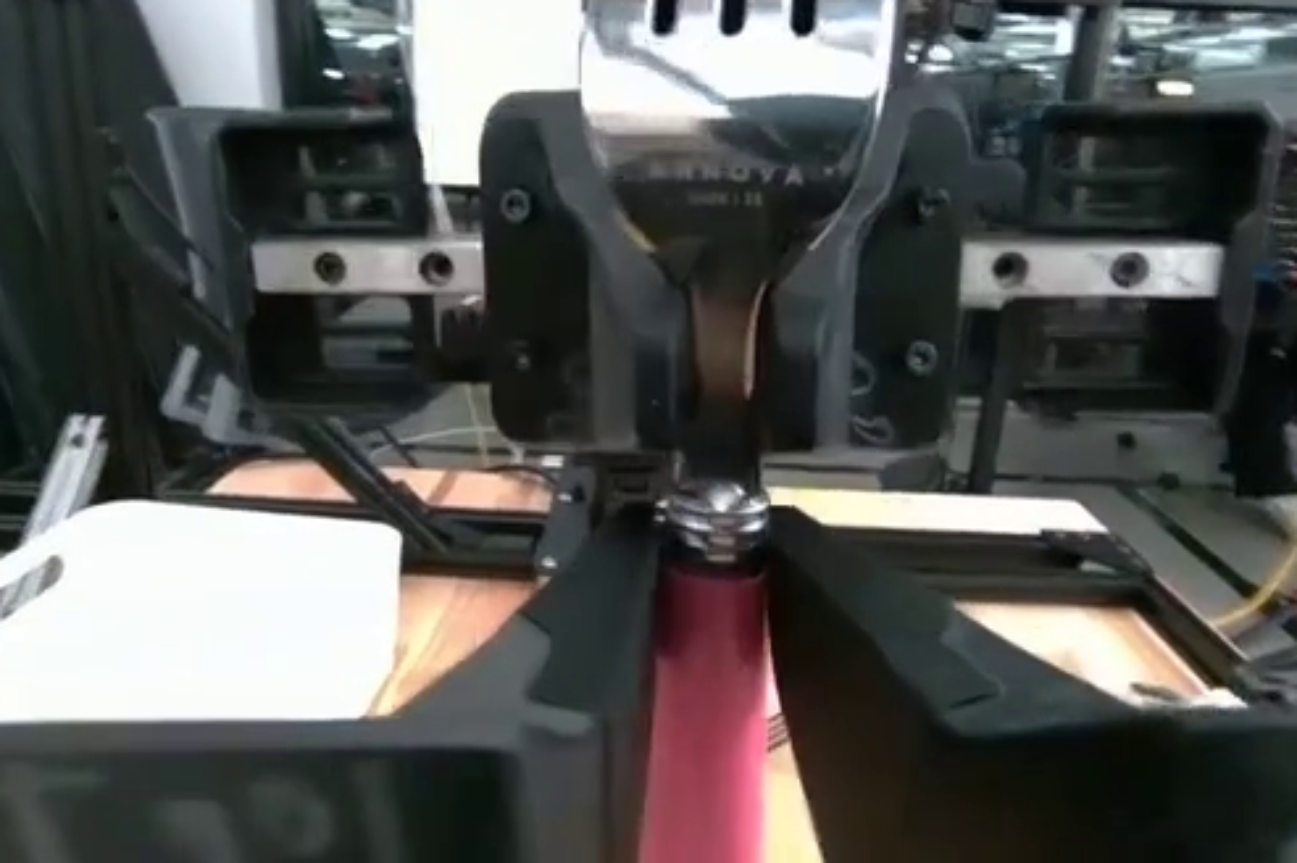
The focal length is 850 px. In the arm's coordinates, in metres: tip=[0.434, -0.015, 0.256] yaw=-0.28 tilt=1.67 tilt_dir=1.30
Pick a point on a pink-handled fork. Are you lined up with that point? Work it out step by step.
Pink-handled fork: pixel (701, 666)
Spot straight below the gripper: (721, 533)
Error right in the image ≈ -0.002 m
Error up in the image ≈ -0.013 m
Image right, in the arm's axes = (cos(yaw), sin(yaw)) = (cos(-0.28), sin(-0.28)) = (0.961, -0.276)
Image up, in the arm's axes = (-sin(yaw), cos(yaw)) = (0.276, 0.961)
Move = error right × image right + error up × image up = -0.002 × (0.961, -0.276) + (-0.013) × (0.276, 0.961) = (-0.006, -0.012) m
Target = tip + move = (0.434, -0.015) + (-0.006, -0.012) = (0.428, -0.027) m
Distance to move = √((-0.006)² + (-0.012)²) = 0.013 m
Lined up (within 0.02 m)? 0.013 < 0.02, so yes
